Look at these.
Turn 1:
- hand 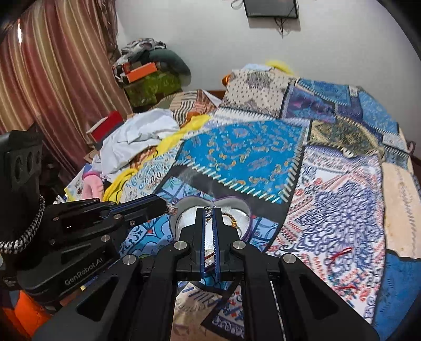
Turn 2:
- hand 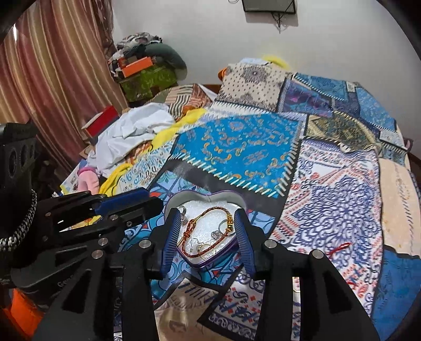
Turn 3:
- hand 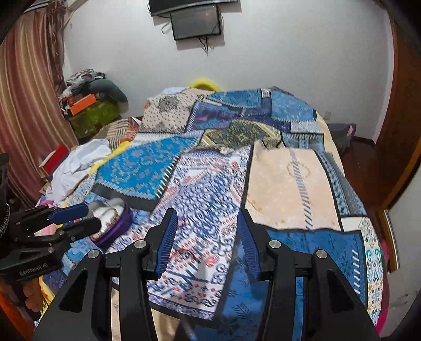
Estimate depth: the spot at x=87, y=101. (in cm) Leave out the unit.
111.9
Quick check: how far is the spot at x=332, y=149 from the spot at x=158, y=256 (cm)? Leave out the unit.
60.5
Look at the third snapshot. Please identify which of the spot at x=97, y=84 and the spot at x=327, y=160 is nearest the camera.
spot at x=327, y=160
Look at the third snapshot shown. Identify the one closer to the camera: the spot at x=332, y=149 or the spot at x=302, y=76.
spot at x=332, y=149
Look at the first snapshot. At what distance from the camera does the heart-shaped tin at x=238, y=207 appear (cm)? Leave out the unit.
19.4
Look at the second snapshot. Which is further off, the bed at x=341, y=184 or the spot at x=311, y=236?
bed at x=341, y=184
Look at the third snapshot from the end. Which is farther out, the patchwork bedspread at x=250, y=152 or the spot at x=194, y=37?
spot at x=194, y=37
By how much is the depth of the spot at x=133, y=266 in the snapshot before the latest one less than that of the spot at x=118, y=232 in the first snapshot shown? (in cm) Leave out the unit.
4.2
